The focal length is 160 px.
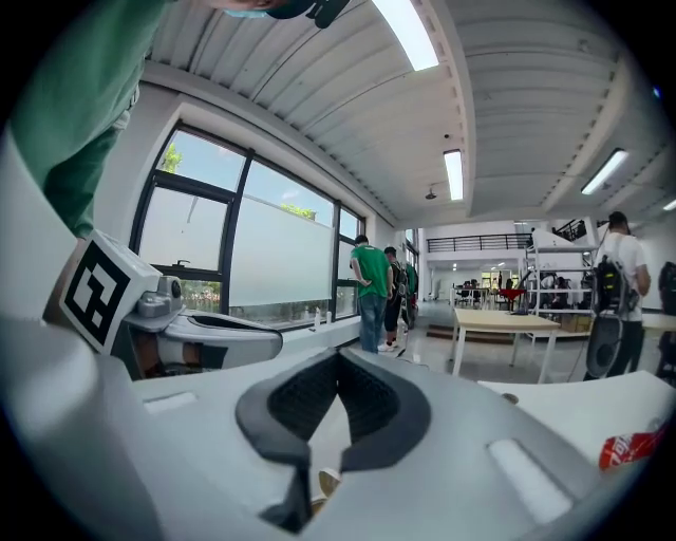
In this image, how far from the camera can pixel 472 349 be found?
2.076 metres

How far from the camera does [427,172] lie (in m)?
2.140

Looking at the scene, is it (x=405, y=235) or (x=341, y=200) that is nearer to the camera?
(x=341, y=200)

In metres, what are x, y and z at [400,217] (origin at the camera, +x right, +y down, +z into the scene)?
(1.650, -1.440, 4.004)

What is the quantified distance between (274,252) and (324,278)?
966mm

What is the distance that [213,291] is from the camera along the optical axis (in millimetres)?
1362

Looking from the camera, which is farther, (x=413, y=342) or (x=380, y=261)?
(x=413, y=342)

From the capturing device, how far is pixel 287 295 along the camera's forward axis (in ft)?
6.778

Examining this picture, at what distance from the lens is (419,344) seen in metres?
2.481

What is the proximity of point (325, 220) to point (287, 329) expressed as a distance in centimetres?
182.0

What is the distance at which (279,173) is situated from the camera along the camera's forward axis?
1914 millimetres

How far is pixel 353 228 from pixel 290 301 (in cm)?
201.5

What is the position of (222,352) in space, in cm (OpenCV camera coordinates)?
(-9.2, 6.4, 10.1)

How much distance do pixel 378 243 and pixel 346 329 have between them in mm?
1955

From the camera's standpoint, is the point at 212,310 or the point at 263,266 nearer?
the point at 212,310

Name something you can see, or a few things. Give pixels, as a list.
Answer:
- red bottle [634, 449]

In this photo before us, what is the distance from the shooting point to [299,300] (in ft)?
7.251

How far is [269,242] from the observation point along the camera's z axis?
1.857 m
